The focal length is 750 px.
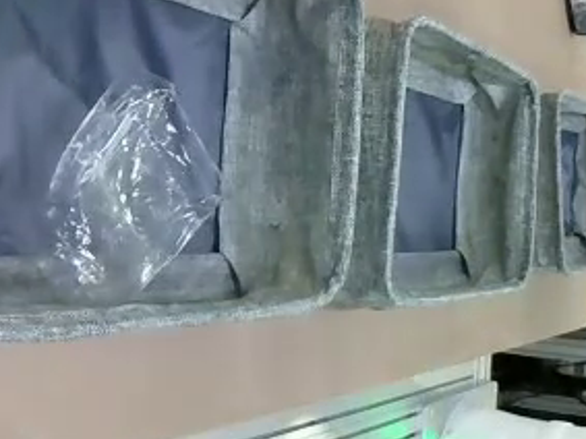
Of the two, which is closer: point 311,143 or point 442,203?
point 311,143

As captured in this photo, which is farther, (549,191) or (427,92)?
(549,191)

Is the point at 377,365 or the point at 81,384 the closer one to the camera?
the point at 81,384

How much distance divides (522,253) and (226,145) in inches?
15.02

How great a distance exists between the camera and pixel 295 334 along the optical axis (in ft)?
1.922

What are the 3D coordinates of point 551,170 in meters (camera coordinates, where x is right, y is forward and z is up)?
(0.292, 0.818, 0.058)

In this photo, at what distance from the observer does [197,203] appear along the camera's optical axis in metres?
0.492

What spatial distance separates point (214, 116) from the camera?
502 millimetres

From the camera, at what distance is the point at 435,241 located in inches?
28.99

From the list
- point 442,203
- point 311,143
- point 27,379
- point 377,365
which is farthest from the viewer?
point 442,203

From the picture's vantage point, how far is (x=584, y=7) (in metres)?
1.004

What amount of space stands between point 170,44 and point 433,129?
337 mm

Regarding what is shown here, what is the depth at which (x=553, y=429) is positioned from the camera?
97.9 cm

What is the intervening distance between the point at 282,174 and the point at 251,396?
6.53 inches

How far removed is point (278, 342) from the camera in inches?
22.38

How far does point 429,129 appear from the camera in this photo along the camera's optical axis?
0.717 metres

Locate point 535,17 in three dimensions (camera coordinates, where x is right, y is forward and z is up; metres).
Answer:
(0.313, 0.932, 0.271)

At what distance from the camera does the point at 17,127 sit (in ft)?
1.276

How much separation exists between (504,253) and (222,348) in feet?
1.199

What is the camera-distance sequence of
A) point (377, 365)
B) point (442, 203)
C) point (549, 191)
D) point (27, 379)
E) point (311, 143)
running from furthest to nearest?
point (549, 191)
point (442, 203)
point (377, 365)
point (311, 143)
point (27, 379)

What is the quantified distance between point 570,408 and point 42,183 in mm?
2379

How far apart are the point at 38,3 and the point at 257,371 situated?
30.6 cm

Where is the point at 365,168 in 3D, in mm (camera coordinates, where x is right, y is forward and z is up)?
(53, 549, 37)
